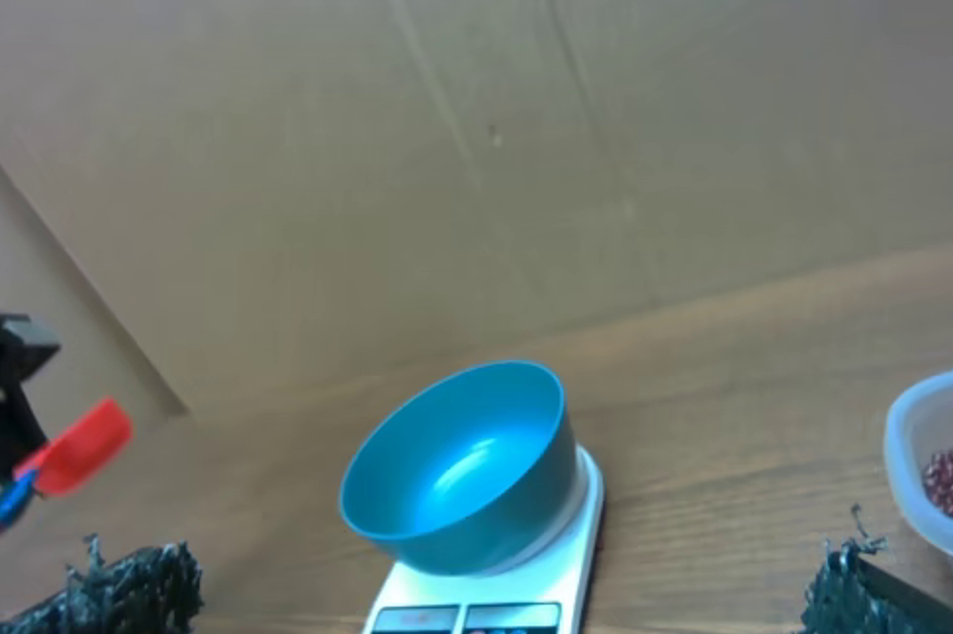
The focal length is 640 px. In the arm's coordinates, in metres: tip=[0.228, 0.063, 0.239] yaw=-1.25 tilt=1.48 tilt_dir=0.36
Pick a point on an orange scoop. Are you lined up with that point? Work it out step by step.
Orange scoop: pixel (71, 458)
Going straight down, the gripper lands: below the image
Gap right in the image ≈ -0.292 m
Gap up in the image ≈ 0.214 m
Image right, in the arm's axes = (cos(yaw), sin(yaw)) = (cos(-1.25), sin(-1.25)) = (0.315, -0.949)
Image up, in the arm's axes = (-sin(yaw), cos(yaw)) = (0.949, 0.315)
Move = gap right * image right + gap up * image up = -0.292 * (0.315, -0.949) + 0.214 * (0.949, 0.315) = (0.111, 0.345) m
New position = tip + move = (0.228, 0.063) + (0.111, 0.345) = (0.339, 0.408) m
Length of the move = sqrt(0.111^2 + 0.345^2) = 0.362 m
Lined up (within 0.02 m)? 0.362 >= 0.02, so no
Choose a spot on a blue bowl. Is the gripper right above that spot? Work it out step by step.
Blue bowl: pixel (458, 480)
Going straight down, the gripper lands: below the image
Gap right in the image ≈ -0.142 m
Gap up in the image ≈ 0.311 m
Image right, in the arm's axes = (cos(yaw), sin(yaw)) = (cos(-1.25), sin(-1.25)) = (0.315, -0.949)
Image up, in the arm's axes = (-sin(yaw), cos(yaw)) = (0.949, 0.315)
Move = gap right * image right + gap up * image up = -0.142 * (0.315, -0.949) + 0.311 * (0.949, 0.315) = (0.250, 0.233) m
New position = tip + move = (0.228, 0.063) + (0.250, 0.233) = (0.478, 0.296) m
Length of the move = sqrt(0.250^2 + 0.233^2) = 0.342 m
Lined up (within 0.02 m)? 0.342 >= 0.02, so no
